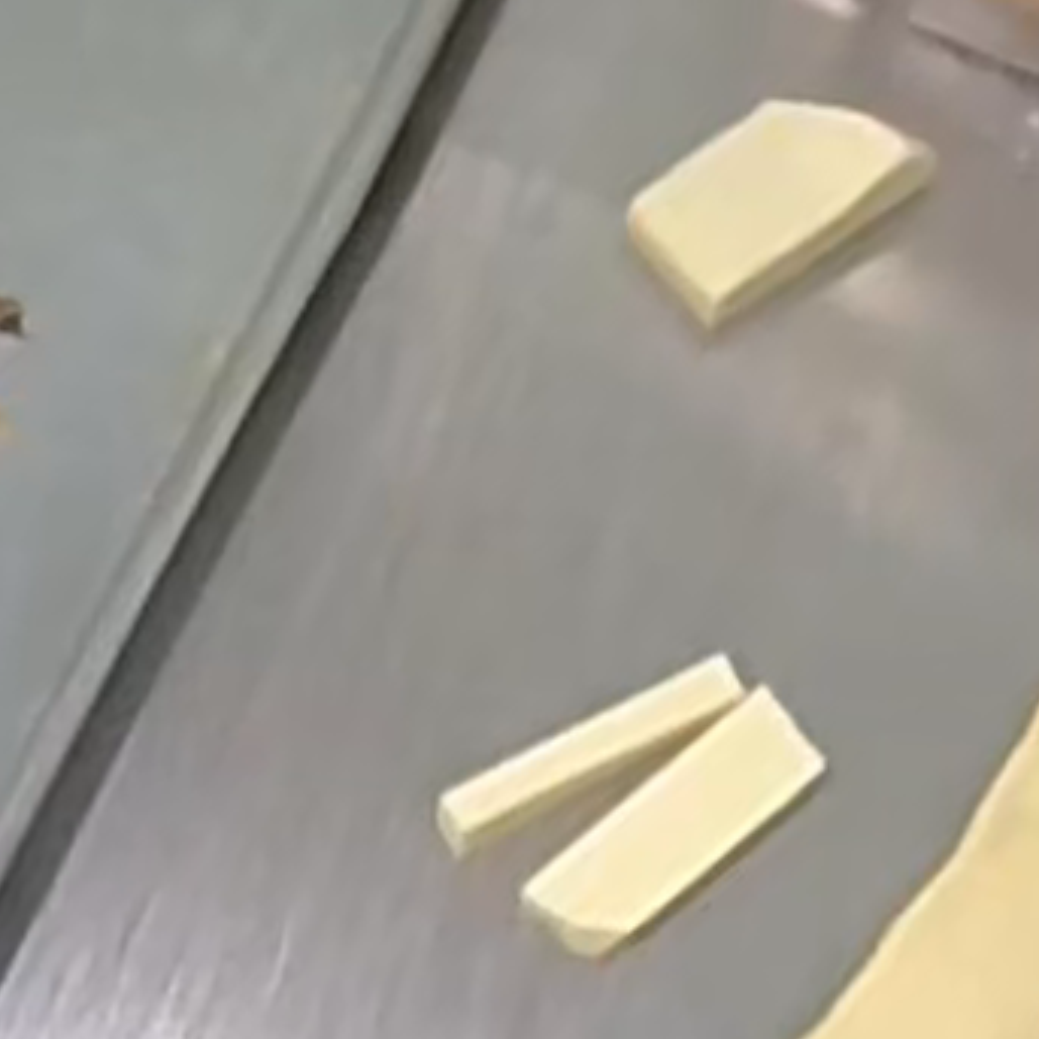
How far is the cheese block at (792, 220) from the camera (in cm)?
63.2
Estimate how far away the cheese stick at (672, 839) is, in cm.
56.1
